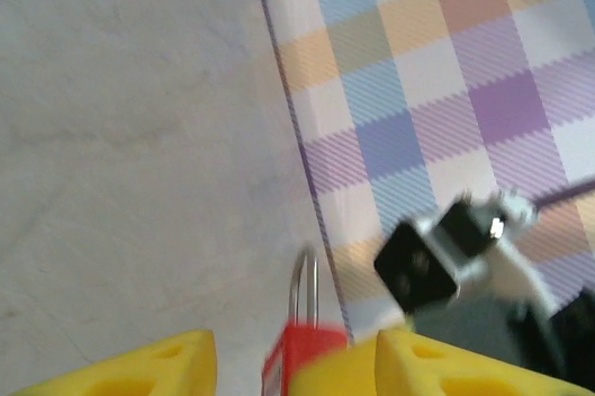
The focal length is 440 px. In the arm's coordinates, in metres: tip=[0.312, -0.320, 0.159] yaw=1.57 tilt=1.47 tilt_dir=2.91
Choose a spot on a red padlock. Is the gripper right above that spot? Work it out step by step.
Red padlock: at (303, 342)
Where the gripper would land: left of the image
Offset right in the image ≈ 0.033 m
Offset up in the image ≈ 0.023 m
Image right, in the arm's axes = (cos(yaw), sin(yaw)) = (cos(1.57), sin(1.57)) = (0.001, 1.000)
Image up, in the arm's axes = (-sin(yaw), cos(yaw)) = (-1.000, 0.001)
Move = offset right × image right + offset up × image up = 0.033 × (0.001, 1.000) + 0.023 × (-1.000, 0.001) = (-0.023, 0.033) m
Goal = tip + move = (0.312, -0.320) + (-0.023, 0.033) = (0.289, -0.287) m
Length of the move = √((-0.023)² + 0.033²) = 0.040 m
Lined up (within 0.02 m)? 0.040 ≥ 0.02, so no
